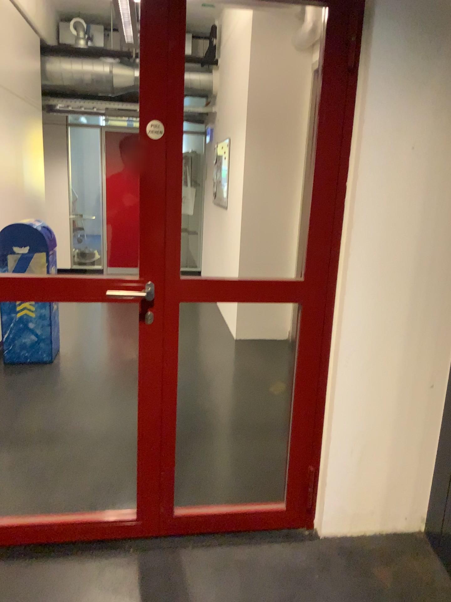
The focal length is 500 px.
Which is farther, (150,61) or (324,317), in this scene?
(324,317)

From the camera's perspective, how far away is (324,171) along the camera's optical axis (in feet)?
5.95

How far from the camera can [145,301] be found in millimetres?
1848

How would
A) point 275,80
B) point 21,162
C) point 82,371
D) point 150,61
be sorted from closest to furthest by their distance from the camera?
point 150,61 < point 82,371 < point 275,80 < point 21,162

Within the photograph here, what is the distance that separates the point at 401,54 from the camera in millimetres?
1722

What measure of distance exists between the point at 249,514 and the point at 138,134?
1587 millimetres

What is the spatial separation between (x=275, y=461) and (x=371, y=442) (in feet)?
2.47

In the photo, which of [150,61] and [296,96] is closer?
[150,61]

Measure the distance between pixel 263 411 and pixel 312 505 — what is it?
115 cm

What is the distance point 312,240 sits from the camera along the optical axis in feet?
6.26

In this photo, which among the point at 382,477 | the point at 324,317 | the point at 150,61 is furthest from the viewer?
the point at 382,477

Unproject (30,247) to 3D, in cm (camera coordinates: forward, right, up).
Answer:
(387, -151, 40)

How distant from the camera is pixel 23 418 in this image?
306 cm

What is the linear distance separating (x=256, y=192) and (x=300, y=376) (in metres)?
2.82

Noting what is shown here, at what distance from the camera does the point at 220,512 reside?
2.12 m

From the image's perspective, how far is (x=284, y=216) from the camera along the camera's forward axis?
4.54 metres

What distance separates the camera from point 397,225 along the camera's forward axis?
6.12 feet

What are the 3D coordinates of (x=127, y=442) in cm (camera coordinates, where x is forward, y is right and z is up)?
(286, -57, -81)

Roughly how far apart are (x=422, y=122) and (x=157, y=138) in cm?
95

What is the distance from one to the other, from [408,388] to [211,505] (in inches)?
38.2

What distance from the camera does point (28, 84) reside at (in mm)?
4801

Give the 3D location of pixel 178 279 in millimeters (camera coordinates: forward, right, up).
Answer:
(1867, -179, 72)
